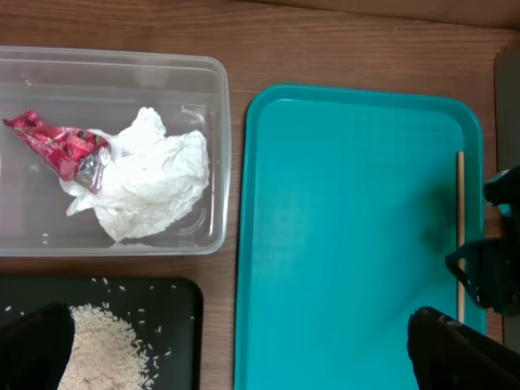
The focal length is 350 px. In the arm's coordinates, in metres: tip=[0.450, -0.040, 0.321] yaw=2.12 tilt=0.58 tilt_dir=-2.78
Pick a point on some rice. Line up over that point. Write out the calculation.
Rice: pixel (107, 363)
Going straight down, the gripper lands at: (209, 255)
Offset right in the image ~ -0.110 m
Offset up in the image ~ -0.119 m
Image right, in the arm's axes = (cos(yaw), sin(yaw)) = (cos(2.12), sin(2.12)) = (-0.522, 0.853)
Image up, in the arm's axes = (-sin(yaw), cos(yaw)) = (-0.853, -0.522)
Move = offset right * image right + offset up * image up = -0.110 * (-0.522, 0.853) + (-0.119) * (-0.853, -0.522) = (0.159, -0.032) m
Target = tip + move = (0.450, -0.040) + (0.159, -0.032) = (0.609, -0.072) m
Length of the move = sqrt(0.159**2 + (-0.032)**2) = 0.162 m
Lined up before the move (within 0.02 m)? 0.162 >= 0.02, so no
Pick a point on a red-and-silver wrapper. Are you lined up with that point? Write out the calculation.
Red-and-silver wrapper: pixel (69, 147)
Going straight down, the gripper lands at: (209, 255)
Offset right in the image ~ -0.146 m
Offset up in the image ~ 0.110 m
Image right, in the arm's axes = (cos(yaw), sin(yaw)) = (cos(2.12), sin(2.12)) = (-0.522, 0.853)
Image up, in the arm's axes = (-sin(yaw), cos(yaw)) = (-0.853, -0.522)
Move = offset right * image right + offset up * image up = -0.146 * (-0.522, 0.853) + 0.110 * (-0.853, -0.522) = (-0.018, -0.182) m
Target = tip + move = (0.450, -0.040) + (-0.018, -0.182) = (0.432, -0.222) m
Length of the move = sqrt((-0.018)**2 + (-0.182)**2) = 0.183 m
Lined up (within 0.02 m)? 0.183 >= 0.02, so no
